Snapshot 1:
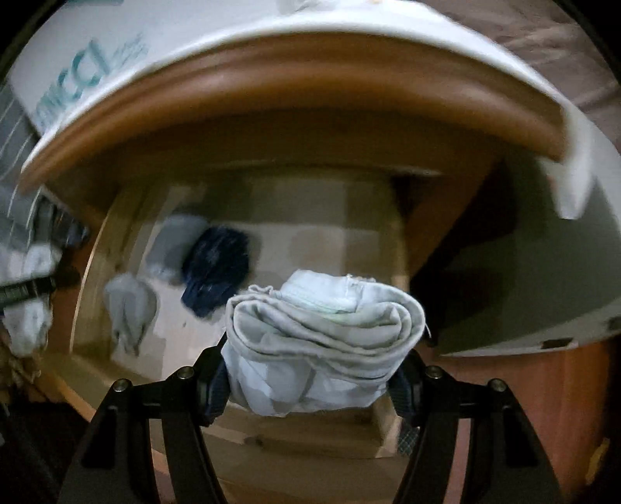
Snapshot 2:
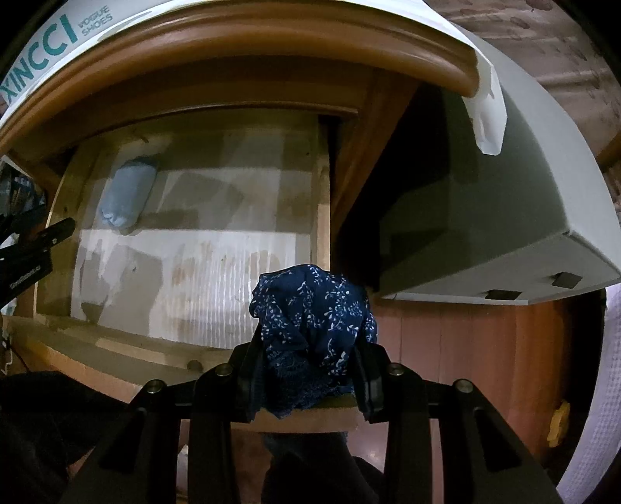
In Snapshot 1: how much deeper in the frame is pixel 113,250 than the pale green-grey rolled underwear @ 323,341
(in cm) The extra depth of pixel 113,250 over the pale green-grey rolled underwear @ 323,341 is 16.9 centimeters.
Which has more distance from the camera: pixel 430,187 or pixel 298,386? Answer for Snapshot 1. When pixel 298,386 and pixel 430,187 are compared by camera distance, the farther is pixel 430,187.
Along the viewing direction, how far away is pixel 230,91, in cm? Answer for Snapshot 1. Pixel 230,91 appears at a camera distance of 8.3 centimeters.
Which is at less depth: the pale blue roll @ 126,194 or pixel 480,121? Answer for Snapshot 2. Comparing how far the pale blue roll @ 126,194 and pixel 480,121 are from the camera, the nearer is pixel 480,121.
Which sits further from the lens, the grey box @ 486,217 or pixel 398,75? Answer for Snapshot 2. Of pixel 398,75 and the grey box @ 486,217, the more distant from the viewpoint is the grey box @ 486,217.
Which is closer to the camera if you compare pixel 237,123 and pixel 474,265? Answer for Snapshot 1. Checking pixel 237,123 against pixel 474,265, the one with less depth is pixel 237,123.
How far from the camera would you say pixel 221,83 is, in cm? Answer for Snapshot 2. In camera coordinates, pixel 221,83 has a depth of 11.0 centimeters.
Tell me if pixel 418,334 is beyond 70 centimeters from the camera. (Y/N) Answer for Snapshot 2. N
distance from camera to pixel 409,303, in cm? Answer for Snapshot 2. In camera coordinates, pixel 409,303 has a depth of 52.1 centimeters.
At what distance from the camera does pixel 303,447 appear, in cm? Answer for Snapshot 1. The depth at pixel 303,447 is 13.4 centimeters.
